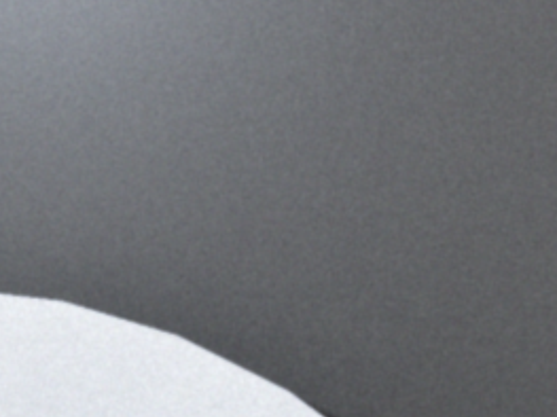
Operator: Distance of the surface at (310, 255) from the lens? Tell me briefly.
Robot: 13.2 centimetres.
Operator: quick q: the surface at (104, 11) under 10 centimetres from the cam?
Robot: No.
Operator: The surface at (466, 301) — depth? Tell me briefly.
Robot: The depth is 13.0 centimetres.
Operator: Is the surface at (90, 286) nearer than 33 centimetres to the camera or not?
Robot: Yes.
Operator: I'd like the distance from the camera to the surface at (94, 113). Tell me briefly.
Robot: Roughly 13.3 centimetres.
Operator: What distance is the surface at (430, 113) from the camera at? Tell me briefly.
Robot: Somewhere near 13.0 centimetres.
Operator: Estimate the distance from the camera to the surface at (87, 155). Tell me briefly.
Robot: Around 13.3 centimetres.
